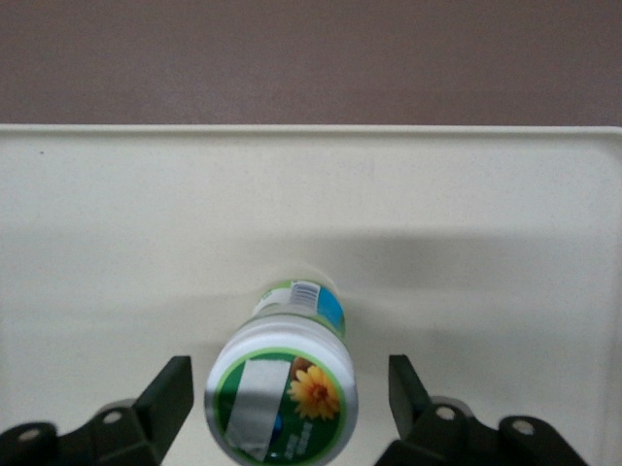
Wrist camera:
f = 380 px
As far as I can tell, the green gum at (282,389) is 13.0 cm from the camera.
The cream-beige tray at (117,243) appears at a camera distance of 21.0 cm.
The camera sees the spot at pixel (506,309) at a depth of 20.8 cm.
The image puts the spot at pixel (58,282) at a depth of 21.4 cm.
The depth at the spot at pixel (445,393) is 21.5 cm.
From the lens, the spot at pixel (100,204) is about 20.7 cm away.
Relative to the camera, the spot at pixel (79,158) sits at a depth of 20.4 cm.
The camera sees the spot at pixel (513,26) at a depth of 19.1 cm.
